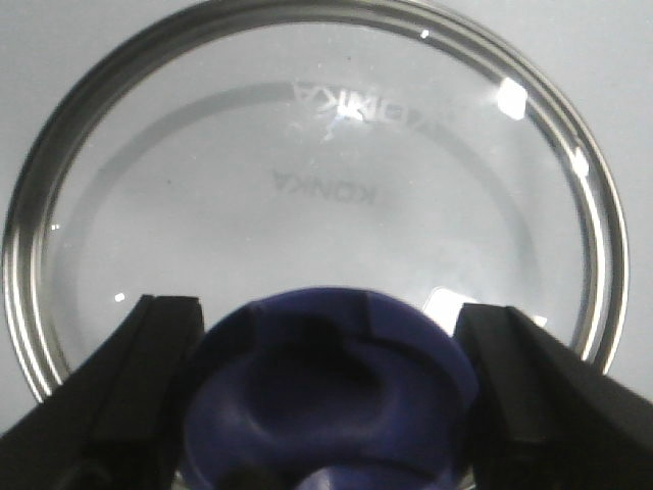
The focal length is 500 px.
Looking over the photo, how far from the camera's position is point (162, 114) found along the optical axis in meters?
0.165

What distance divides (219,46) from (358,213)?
0.071m

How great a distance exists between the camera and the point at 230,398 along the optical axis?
0.085 m

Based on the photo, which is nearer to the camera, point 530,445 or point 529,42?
point 530,445

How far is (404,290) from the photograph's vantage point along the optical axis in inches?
7.15

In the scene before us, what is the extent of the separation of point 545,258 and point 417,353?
116 millimetres

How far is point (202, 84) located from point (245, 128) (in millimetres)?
19

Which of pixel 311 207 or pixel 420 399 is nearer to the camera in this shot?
pixel 420 399

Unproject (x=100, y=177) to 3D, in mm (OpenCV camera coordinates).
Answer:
(-76, -15, 169)

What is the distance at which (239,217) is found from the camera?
0.174 m

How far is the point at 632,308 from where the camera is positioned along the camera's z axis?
18.4 centimetres

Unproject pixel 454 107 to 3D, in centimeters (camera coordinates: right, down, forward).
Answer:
(4.3, -3.8, 16.8)

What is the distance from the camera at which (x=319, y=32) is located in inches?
6.32

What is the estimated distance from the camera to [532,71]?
14.2 centimetres

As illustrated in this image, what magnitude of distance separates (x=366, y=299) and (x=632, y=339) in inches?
5.93

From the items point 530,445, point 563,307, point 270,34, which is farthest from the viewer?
point 563,307

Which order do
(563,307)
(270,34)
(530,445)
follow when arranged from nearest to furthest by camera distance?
1. (530,445)
2. (270,34)
3. (563,307)

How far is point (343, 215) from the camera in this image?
17.5 centimetres

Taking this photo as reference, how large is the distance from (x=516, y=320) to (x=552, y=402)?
2.0cm

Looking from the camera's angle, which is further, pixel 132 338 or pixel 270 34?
pixel 270 34

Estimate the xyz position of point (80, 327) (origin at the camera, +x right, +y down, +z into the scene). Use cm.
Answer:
(-8.6, 3.6, 17.5)

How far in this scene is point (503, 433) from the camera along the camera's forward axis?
78mm

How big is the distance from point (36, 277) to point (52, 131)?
0.040 metres
